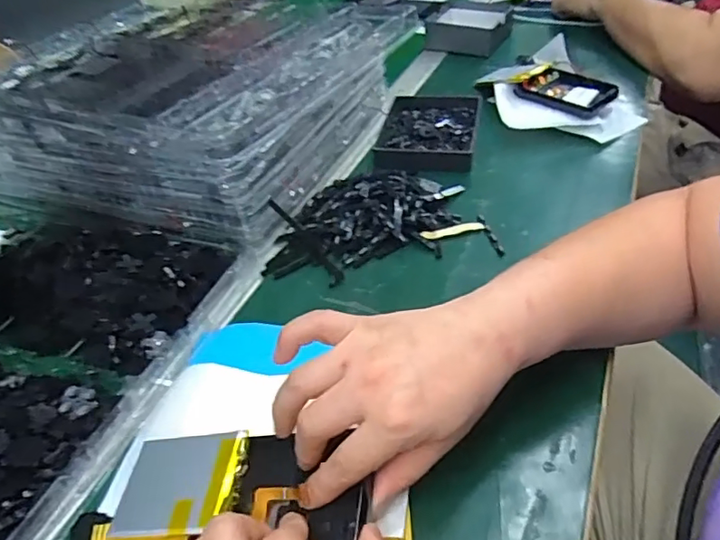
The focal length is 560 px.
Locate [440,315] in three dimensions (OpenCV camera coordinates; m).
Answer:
(0.048, 0.027, 0.325)

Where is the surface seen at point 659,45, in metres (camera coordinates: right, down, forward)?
(0.423, -0.315, 0.766)

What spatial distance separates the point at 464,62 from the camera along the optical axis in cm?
83.0

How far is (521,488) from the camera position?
331 mm

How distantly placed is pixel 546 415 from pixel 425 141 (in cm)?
36.9

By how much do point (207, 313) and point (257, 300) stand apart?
0.139 ft

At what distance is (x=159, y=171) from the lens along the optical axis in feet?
1.686

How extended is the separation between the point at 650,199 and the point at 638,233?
0.050 meters

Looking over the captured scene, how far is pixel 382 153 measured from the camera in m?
0.612

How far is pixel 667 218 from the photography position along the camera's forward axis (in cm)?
37.1

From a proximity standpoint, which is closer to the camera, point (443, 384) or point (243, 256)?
point (443, 384)

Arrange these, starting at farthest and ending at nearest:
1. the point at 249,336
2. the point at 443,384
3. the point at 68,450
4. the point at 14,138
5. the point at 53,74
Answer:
the point at 53,74 > the point at 14,138 > the point at 249,336 > the point at 68,450 > the point at 443,384

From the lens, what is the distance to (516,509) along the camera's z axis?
322 millimetres

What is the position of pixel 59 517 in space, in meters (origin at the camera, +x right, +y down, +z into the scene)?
(-0.187, 0.155, 0.355)

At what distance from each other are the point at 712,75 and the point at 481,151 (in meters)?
0.324

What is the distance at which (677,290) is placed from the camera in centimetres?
37.0

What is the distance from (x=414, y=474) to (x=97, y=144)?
42.2 centimetres

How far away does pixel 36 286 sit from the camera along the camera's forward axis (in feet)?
1.579

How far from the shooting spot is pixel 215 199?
1.660 ft

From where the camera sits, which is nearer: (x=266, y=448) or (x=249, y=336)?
(x=266, y=448)

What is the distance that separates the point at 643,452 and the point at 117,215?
575 millimetres

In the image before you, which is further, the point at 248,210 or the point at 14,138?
the point at 14,138

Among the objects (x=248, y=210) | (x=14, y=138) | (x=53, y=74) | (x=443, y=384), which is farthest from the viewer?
(x=53, y=74)
